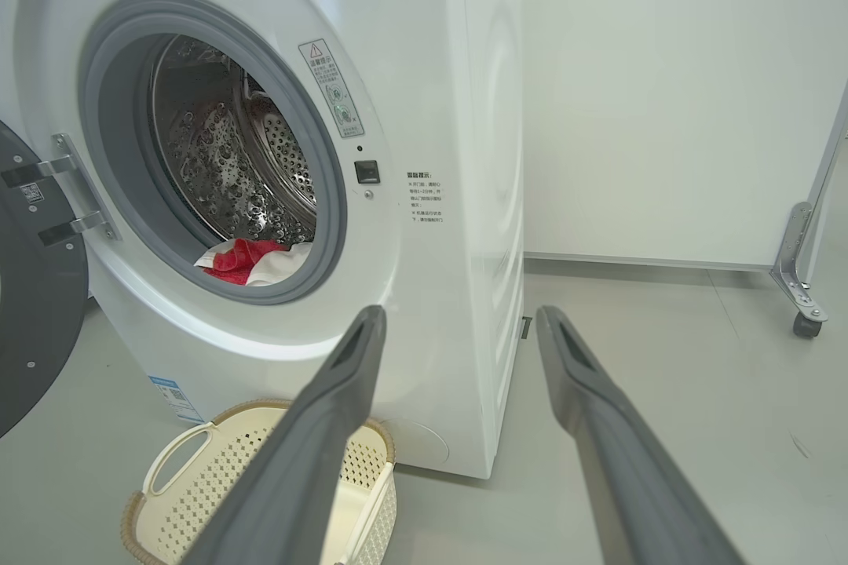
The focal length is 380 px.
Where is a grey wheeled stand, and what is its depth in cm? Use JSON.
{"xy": [810, 318], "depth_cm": 75.0}
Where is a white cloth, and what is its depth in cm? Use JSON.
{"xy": [279, 264], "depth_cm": 52.7}
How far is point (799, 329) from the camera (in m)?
0.778
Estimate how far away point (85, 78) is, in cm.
39.1
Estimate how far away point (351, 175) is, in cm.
37.2
